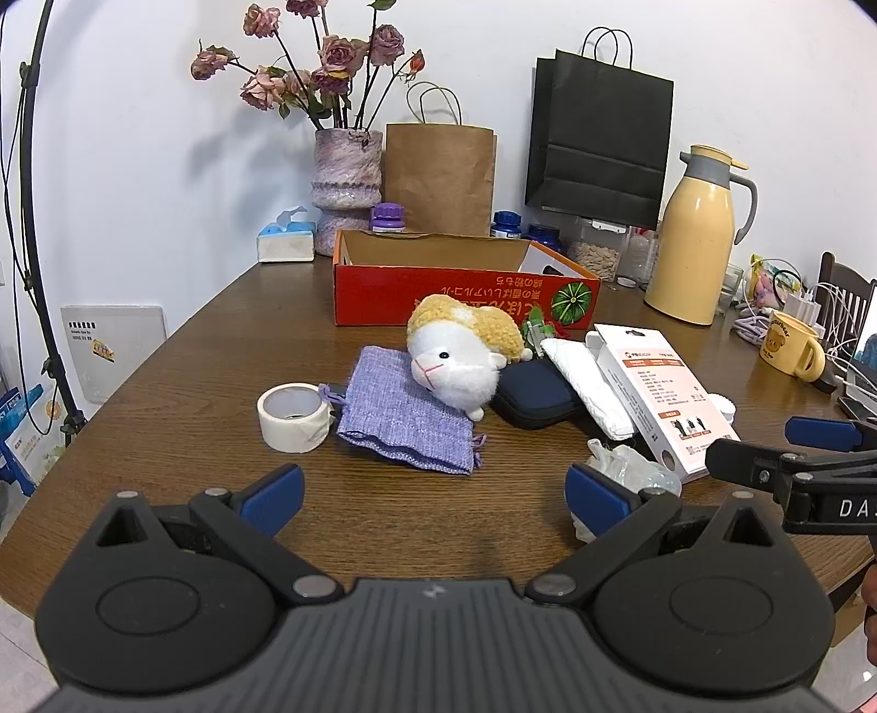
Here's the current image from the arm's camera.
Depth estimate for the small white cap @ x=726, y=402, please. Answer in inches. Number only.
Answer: 13.6
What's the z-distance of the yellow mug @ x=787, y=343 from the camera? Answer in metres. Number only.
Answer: 0.465
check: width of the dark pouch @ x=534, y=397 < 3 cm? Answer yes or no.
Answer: no
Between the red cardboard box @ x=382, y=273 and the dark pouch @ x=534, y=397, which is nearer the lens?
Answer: dark pouch
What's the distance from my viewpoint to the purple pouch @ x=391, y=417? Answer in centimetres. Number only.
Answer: 26.9
